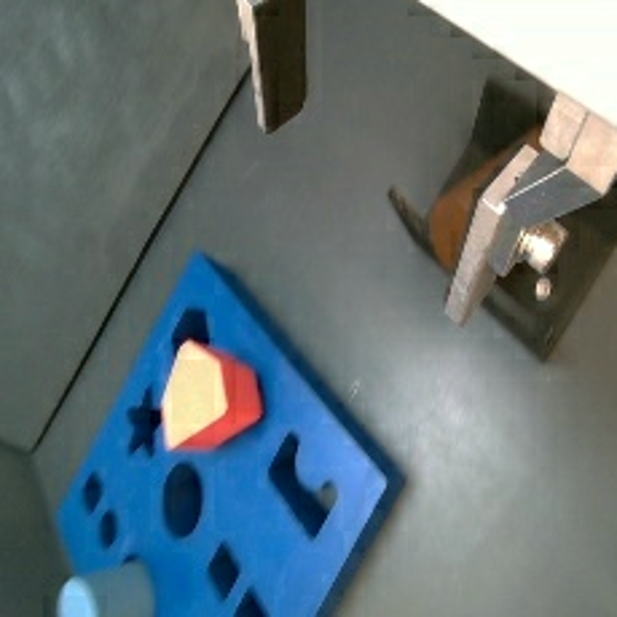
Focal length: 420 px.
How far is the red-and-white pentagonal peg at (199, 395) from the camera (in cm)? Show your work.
True size ≈ 6.5 cm
Edge pixels: (164, 395), (258, 395)
Apparent size = 258 − 164 = 94 px
Distance = focal length × true size ÷ apparent size = 420 × 6.5 ÷ 94 = 29.0 cm
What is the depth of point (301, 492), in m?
0.323
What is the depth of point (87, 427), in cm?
46.3
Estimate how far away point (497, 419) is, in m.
0.296
